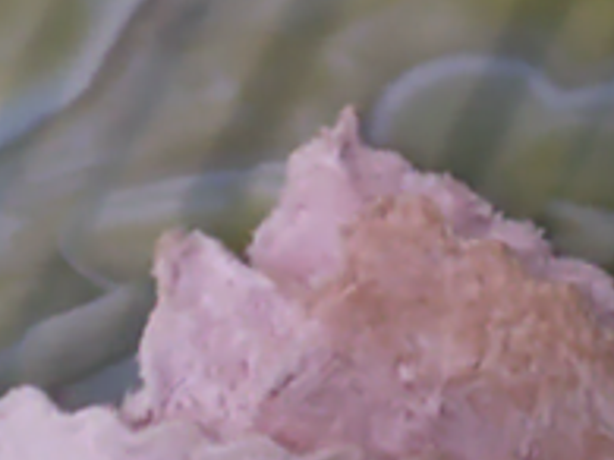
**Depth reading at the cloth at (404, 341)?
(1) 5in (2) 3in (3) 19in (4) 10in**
(4) 10in

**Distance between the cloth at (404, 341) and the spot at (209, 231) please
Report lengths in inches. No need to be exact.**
2in

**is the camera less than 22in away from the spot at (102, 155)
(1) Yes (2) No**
(1) Yes

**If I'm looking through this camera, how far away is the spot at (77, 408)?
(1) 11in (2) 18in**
(1) 11in

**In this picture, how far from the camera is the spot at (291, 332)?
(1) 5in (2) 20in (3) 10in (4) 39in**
(3) 10in

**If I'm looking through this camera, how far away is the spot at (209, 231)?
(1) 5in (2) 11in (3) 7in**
(2) 11in

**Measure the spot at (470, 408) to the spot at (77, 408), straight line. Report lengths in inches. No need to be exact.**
3in

